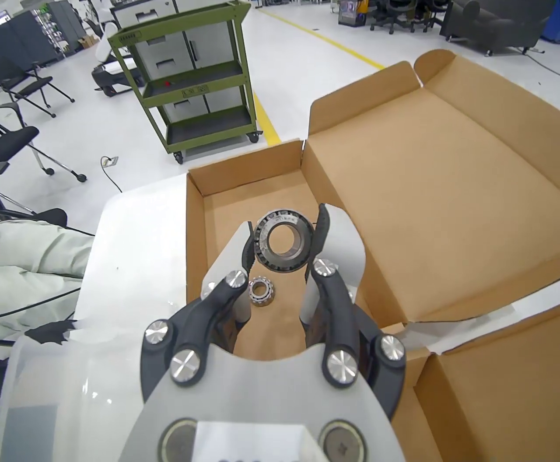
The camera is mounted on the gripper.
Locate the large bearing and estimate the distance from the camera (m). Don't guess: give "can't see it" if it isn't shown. (284, 217), 0.13 m
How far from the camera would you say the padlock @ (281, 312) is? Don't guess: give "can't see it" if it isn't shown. can't see it
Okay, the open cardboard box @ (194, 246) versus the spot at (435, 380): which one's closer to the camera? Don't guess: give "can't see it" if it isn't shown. The spot at (435, 380)
